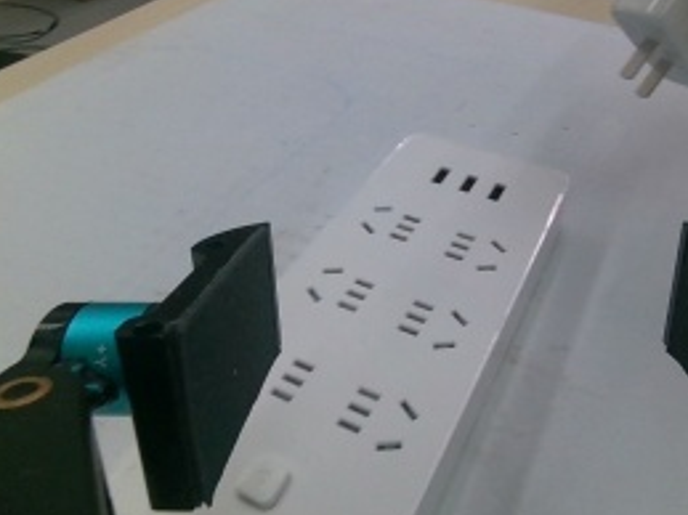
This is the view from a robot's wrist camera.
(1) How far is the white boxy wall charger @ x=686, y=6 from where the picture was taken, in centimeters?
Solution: 18.2 cm
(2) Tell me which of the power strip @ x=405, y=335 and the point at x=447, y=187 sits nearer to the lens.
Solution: the power strip @ x=405, y=335
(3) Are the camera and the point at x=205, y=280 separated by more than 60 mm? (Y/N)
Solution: Y
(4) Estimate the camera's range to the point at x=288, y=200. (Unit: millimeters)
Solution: 317 mm
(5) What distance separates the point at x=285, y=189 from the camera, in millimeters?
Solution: 325 mm
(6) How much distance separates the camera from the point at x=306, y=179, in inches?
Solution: 13.1 in
